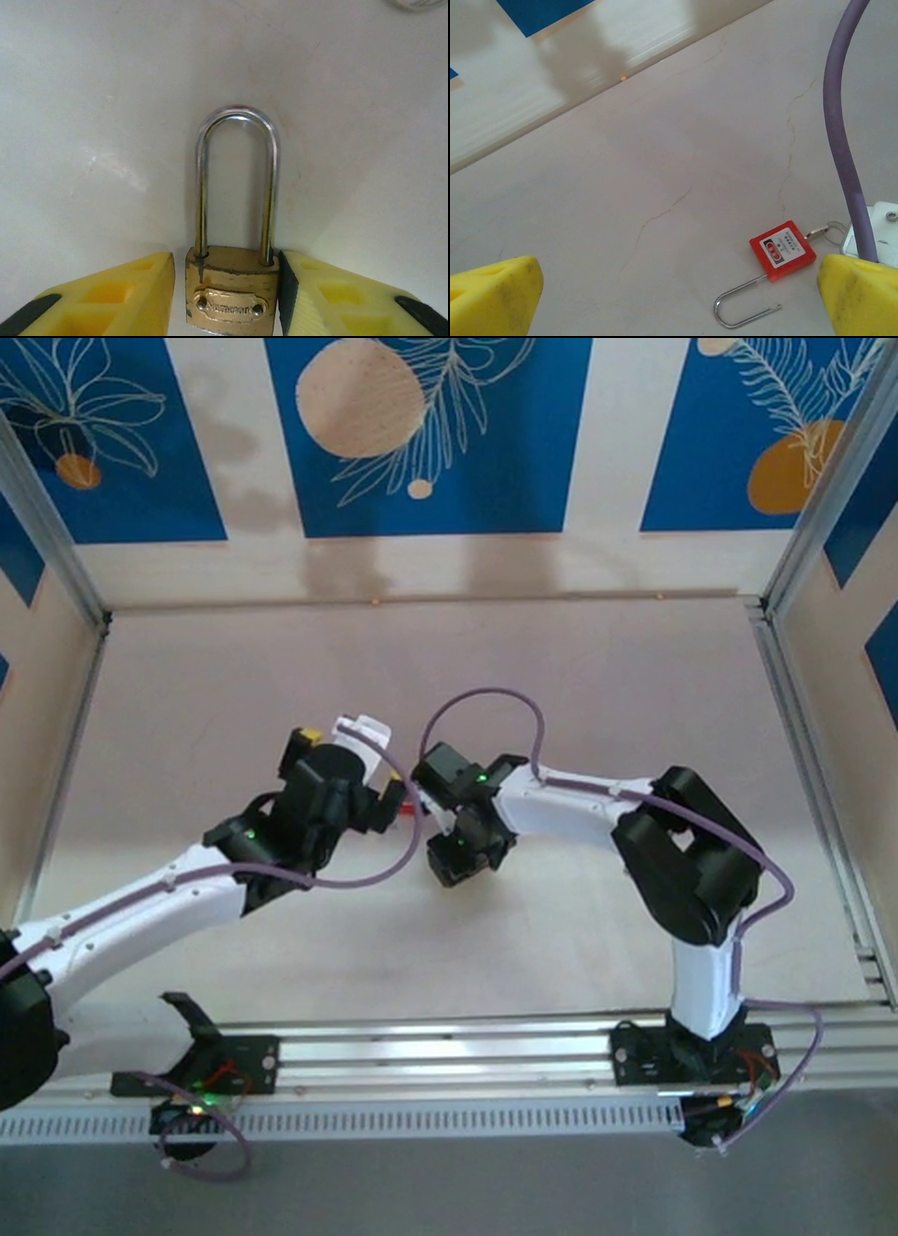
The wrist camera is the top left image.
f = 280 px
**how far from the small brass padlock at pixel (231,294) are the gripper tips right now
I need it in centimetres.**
1.3 centimetres

